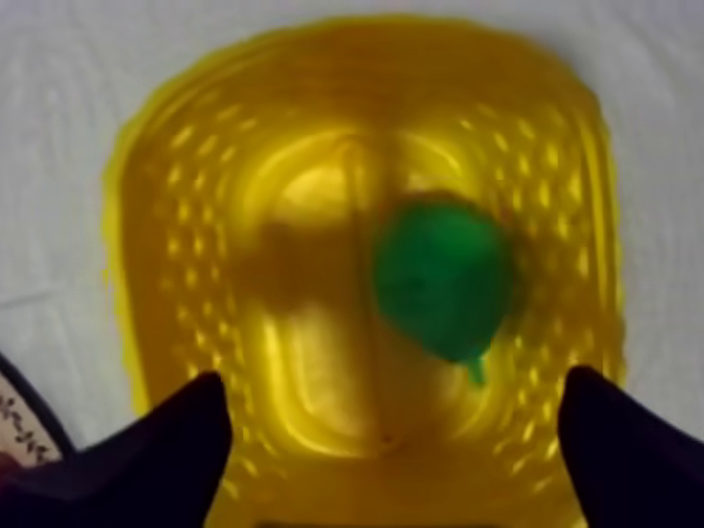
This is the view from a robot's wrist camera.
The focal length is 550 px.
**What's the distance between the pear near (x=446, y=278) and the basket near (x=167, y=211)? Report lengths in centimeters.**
12.8 cm

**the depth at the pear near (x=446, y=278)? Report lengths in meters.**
0.253 m

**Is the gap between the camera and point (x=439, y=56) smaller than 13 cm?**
nope

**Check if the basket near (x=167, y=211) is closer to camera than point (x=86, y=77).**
yep

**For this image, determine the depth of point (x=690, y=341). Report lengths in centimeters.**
28.1 cm

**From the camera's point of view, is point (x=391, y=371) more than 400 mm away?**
nope

